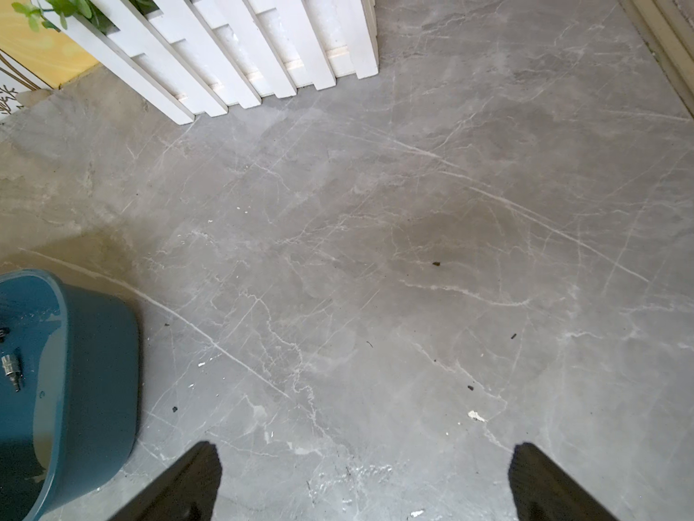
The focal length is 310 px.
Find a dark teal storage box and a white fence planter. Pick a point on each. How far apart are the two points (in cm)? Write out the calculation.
Dark teal storage box: at (1, 461), depth ≈ 28.4 cm
White fence planter: at (208, 55), depth ≈ 24.2 cm
Gap across the image ≈ 37.7 cm
Depth gap = 28.4 − 24.2 = 4.2 cm
Total distance = √(gap across the image² + depth gap²) = √(37.7² + 4.2²) = 37.9 cm
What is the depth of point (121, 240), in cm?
30.3
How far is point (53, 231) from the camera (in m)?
0.33
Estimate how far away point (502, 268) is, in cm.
21.2
